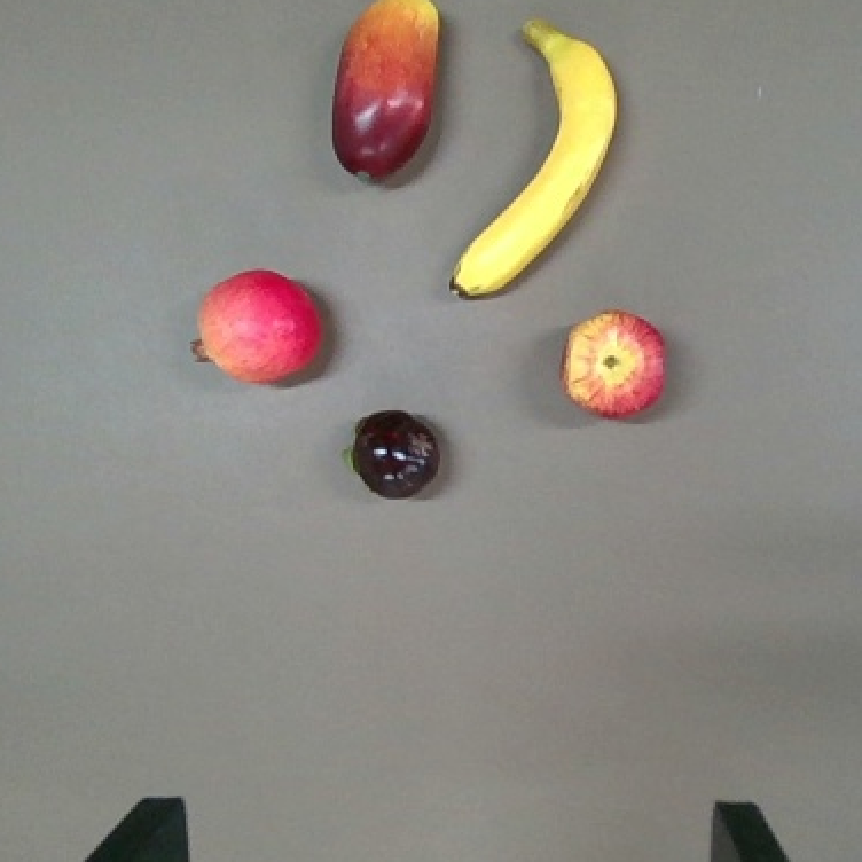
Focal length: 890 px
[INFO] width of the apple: 66 millimetres
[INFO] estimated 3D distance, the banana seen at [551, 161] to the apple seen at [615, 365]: 145 millimetres
